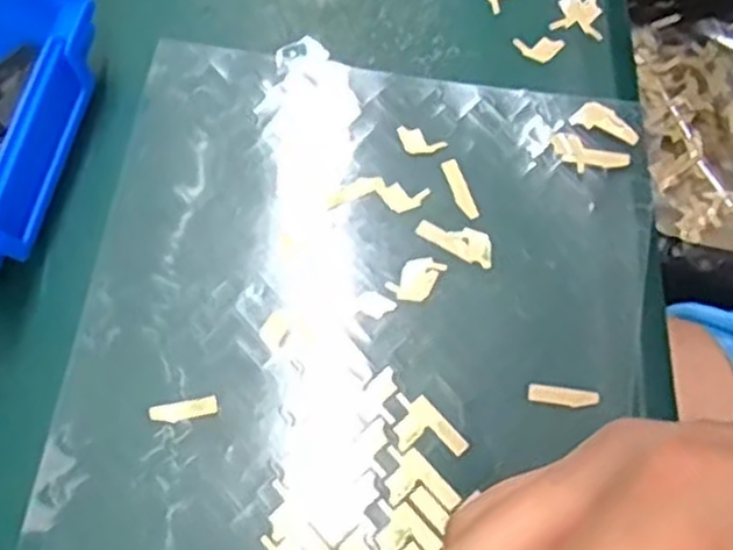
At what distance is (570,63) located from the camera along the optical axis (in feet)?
1.003

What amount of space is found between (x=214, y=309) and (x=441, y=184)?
8.8 cm

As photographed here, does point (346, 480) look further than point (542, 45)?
No

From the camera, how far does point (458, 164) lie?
0.296 metres

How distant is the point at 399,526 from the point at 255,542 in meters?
0.045

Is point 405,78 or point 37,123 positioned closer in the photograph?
point 37,123

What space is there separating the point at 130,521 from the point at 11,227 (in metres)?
0.100

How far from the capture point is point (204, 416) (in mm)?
278

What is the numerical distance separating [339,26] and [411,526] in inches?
6.89

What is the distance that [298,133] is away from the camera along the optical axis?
0.302 metres

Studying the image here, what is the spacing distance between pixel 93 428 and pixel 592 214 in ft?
0.584

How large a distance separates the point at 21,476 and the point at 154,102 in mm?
134

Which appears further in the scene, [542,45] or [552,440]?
[542,45]

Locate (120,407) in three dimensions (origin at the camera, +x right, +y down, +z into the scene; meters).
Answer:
(-0.080, 0.043, 0.281)

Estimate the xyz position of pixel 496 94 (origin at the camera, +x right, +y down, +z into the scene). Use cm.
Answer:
(4.6, -6.3, 30.1)

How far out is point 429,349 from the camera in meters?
0.282

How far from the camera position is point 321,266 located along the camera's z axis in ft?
0.950

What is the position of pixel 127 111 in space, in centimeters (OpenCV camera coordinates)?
(-8.6, -5.9, 30.8)

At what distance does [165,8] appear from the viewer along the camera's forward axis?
31.7cm

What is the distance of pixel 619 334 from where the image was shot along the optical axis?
27.8cm

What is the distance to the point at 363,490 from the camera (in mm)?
271
